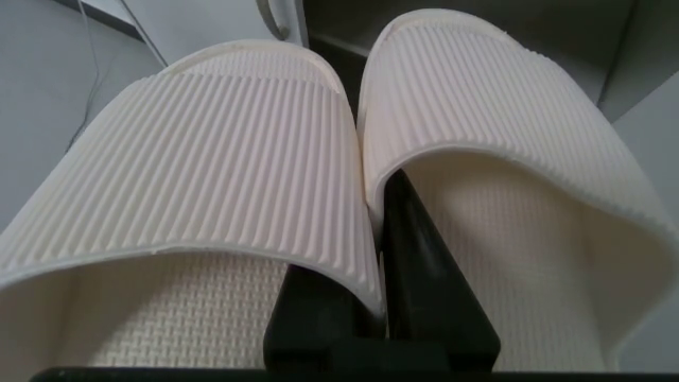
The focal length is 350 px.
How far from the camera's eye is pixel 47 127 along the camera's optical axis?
122.9 centimetres

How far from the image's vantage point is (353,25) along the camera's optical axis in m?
0.443

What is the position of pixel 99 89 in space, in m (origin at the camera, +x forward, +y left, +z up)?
(1.264, 0.864, 0.362)

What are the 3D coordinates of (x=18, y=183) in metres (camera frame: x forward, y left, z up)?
(1.162, 1.064, 0.017)

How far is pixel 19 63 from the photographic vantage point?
1353mm

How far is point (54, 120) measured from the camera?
1237 millimetres

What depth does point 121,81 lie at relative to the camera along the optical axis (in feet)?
4.140

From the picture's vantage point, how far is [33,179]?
1149 mm

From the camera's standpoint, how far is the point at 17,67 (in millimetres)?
1346

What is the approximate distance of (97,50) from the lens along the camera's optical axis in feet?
4.343

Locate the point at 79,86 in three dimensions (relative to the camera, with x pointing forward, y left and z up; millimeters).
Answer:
(1280, 949, 378)

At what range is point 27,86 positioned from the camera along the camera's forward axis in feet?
4.293
